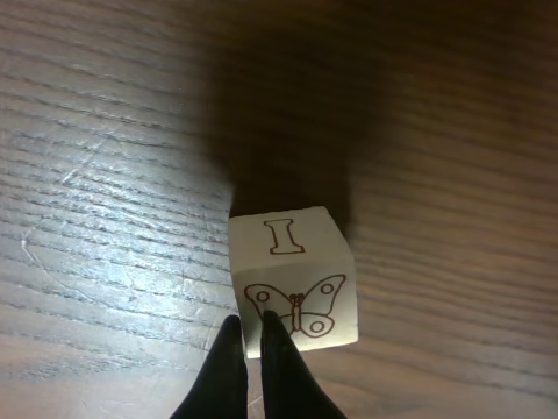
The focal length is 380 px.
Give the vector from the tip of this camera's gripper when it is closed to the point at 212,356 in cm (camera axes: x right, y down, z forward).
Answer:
(-0.3, -0.6, -2.2)

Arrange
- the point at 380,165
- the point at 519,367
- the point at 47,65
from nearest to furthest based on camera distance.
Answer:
the point at 47,65 < the point at 380,165 < the point at 519,367

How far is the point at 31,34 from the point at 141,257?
68 millimetres

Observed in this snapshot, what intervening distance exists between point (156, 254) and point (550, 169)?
0.414 feet

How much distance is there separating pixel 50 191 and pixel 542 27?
14.4 cm

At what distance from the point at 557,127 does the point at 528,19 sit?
3.4 centimetres

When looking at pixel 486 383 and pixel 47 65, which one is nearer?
pixel 47 65

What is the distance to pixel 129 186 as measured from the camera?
0.353 feet

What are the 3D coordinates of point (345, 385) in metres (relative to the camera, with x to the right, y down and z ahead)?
(0.025, 0.068, 0.149)

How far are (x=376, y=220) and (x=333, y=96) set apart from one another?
0.137ft

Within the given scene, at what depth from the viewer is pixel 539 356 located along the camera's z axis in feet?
0.513

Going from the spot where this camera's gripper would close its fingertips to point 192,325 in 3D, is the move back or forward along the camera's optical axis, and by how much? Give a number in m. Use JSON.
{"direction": "forward", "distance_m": 0.034}

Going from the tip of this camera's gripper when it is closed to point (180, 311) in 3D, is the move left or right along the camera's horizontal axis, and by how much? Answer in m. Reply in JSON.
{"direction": "left", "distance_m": 0.024}

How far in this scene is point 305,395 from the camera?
59 mm

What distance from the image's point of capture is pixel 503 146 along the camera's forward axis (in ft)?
0.393

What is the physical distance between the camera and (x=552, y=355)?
0.515 ft

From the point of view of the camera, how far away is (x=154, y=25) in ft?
0.304

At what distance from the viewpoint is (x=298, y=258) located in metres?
0.094

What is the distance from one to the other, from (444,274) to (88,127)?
12.3 cm

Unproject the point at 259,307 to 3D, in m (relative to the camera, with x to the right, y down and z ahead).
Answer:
(-0.005, 0.024, 0.094)

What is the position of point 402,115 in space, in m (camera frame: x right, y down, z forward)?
(0.035, -0.027, 0.112)

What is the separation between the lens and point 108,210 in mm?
109

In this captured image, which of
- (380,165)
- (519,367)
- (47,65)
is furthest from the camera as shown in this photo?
(519,367)

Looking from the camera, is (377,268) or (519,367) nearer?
(377,268)

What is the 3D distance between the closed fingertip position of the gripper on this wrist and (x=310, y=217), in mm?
42

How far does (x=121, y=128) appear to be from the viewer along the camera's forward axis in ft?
0.331

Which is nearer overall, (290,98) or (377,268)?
(290,98)
